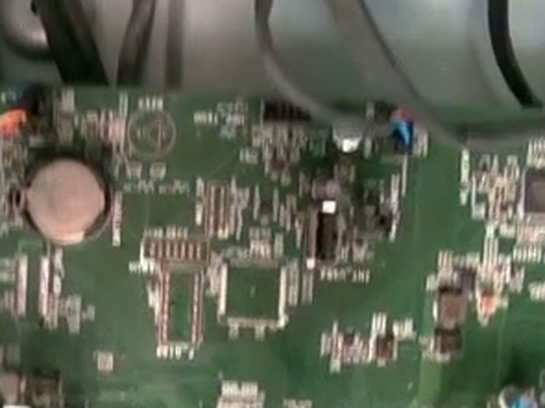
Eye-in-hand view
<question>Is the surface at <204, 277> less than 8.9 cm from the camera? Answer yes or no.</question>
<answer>No.</answer>
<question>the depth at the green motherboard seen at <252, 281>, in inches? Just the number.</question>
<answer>7</answer>
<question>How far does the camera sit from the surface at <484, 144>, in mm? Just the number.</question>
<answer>183</answer>
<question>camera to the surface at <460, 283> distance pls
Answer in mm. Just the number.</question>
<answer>192</answer>
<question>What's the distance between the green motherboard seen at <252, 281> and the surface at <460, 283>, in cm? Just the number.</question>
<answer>5</answer>
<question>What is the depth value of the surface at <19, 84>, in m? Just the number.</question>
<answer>0.19</answer>
